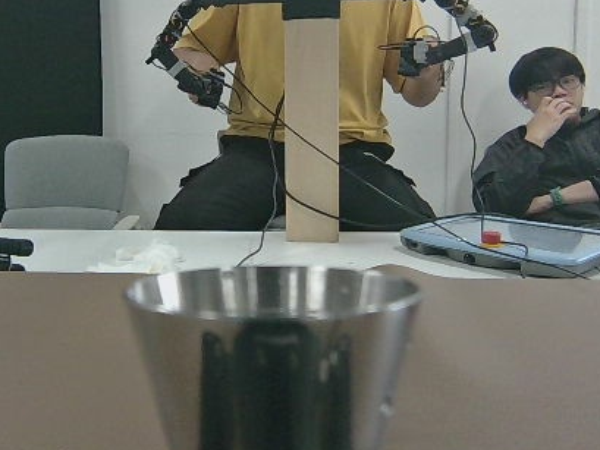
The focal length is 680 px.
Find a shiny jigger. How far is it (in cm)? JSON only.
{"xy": [273, 361], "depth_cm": 19.1}
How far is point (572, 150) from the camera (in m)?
1.976
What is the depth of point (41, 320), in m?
0.516
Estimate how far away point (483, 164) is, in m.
2.122
